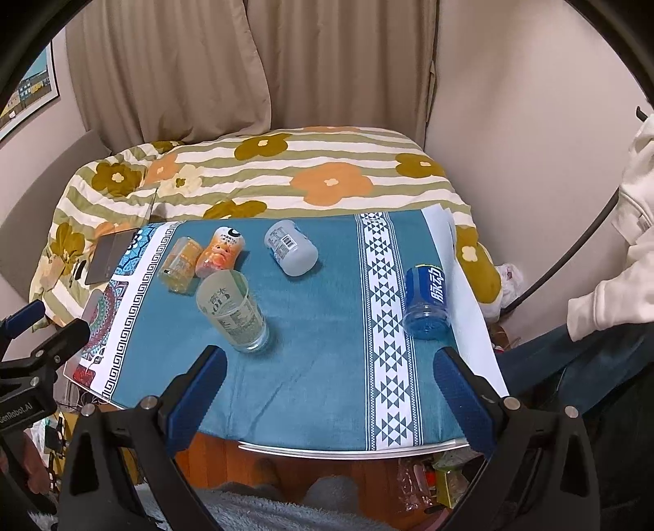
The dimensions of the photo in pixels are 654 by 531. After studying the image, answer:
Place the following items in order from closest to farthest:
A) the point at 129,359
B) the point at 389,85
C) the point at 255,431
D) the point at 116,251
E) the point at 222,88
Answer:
1. the point at 255,431
2. the point at 129,359
3. the point at 116,251
4. the point at 222,88
5. the point at 389,85

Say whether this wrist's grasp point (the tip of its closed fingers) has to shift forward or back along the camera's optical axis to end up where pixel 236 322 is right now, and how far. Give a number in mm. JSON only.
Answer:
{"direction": "forward", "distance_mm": 136}

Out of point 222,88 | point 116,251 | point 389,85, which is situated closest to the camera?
point 116,251

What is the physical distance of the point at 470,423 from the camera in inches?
2.73

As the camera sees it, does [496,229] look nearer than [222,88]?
Yes

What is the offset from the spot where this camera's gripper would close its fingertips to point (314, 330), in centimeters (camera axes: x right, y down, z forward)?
(-2.1, 3.7, 21.8)

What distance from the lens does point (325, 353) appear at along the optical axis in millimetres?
327

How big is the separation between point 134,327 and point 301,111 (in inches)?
55.39

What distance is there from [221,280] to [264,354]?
11.9 centimetres

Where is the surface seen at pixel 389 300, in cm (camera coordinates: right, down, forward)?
(9.2, 3.4, 37.5)

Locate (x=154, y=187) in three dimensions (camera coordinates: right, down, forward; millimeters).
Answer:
(-845, -439, 940)

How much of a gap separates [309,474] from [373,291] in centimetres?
81.7

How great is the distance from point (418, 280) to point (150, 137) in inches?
70.30

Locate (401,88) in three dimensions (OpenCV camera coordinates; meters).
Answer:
(0.424, -1.112, 1.121)

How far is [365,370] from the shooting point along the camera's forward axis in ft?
1.022

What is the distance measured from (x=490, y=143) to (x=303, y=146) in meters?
0.811

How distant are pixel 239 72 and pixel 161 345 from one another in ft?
4.408

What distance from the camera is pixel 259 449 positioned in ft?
0.805

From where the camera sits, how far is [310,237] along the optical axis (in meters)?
0.456

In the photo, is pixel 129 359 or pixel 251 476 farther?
pixel 251 476

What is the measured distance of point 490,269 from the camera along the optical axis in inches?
22.26

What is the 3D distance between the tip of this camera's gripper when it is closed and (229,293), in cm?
19.1

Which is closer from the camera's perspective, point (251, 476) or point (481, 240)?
point (251, 476)

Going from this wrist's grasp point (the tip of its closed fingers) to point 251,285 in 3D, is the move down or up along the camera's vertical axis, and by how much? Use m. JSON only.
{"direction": "up", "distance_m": 0.025}

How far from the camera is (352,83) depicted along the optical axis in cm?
111.1

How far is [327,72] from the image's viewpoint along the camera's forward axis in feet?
3.439

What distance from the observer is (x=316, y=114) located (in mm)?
1259
